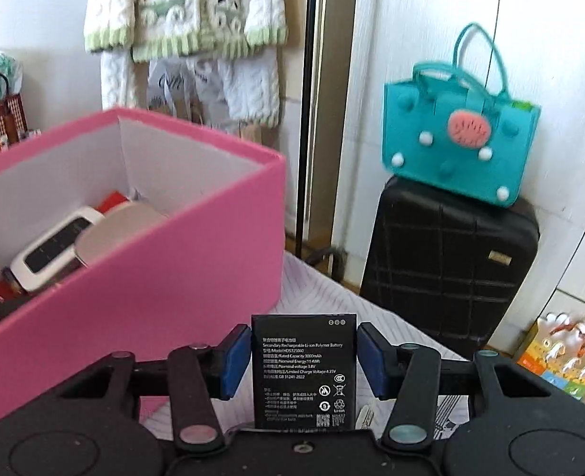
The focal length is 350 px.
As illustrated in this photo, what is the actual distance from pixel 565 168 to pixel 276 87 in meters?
0.89

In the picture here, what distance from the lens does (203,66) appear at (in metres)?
1.17

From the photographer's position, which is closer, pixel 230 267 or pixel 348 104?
pixel 230 267

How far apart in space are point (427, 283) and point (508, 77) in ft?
1.66

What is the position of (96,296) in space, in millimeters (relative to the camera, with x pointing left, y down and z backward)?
(73, 21, -116)

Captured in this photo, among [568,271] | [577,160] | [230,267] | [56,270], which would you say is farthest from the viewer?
[568,271]

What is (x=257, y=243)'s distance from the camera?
0.20 meters

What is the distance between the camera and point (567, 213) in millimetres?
657

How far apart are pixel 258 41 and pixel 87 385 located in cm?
100.9

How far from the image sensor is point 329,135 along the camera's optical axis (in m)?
1.19

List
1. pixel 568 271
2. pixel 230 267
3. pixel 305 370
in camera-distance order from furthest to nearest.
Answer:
pixel 568 271 > pixel 230 267 > pixel 305 370

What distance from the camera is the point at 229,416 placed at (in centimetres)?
17.8

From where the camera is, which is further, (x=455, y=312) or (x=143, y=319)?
(x=455, y=312)

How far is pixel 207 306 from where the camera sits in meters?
0.18

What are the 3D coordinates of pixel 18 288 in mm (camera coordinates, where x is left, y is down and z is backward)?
(221, 38, -218)

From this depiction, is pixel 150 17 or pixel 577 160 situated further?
pixel 150 17

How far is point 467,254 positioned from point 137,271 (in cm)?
65.9

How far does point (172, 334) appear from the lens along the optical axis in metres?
0.16

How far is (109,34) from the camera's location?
2.154 feet

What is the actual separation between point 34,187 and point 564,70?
90.2cm

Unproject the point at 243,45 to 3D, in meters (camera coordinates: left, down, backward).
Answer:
(0.143, -0.558, -0.912)

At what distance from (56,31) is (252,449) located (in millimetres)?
1524

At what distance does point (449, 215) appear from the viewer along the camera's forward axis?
2.088ft
